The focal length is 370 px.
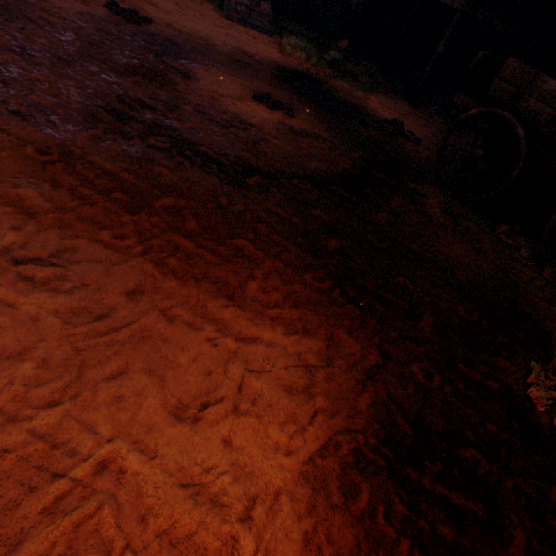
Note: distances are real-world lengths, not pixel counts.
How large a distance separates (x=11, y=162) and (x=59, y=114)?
32.7 inches

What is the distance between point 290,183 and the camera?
3.70m

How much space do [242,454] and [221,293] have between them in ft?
3.20

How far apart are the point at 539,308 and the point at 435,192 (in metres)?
1.98

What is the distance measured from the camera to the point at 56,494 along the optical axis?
57.2 inches

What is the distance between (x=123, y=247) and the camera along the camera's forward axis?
241 cm

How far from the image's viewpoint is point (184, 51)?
5384 millimetres

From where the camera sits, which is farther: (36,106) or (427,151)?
(427,151)

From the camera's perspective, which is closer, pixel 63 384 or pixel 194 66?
pixel 63 384

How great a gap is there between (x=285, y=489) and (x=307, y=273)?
1479 mm

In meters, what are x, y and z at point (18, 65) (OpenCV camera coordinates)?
(-2.40, -1.98, 3.51)

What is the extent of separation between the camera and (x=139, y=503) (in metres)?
1.52

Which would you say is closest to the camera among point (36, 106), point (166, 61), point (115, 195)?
point (115, 195)

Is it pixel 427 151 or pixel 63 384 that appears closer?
pixel 63 384

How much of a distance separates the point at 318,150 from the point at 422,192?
1473 mm

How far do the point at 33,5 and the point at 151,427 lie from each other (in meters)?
5.64

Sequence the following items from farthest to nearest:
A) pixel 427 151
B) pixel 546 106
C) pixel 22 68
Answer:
pixel 427 151
pixel 546 106
pixel 22 68

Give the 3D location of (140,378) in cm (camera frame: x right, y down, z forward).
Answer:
(-65, 48, 185)

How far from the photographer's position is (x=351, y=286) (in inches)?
113

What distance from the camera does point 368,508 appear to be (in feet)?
5.81

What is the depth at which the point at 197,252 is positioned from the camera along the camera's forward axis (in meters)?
2.55

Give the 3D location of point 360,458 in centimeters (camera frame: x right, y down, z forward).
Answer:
(43, 92, 193)

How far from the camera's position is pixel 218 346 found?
2114 millimetres
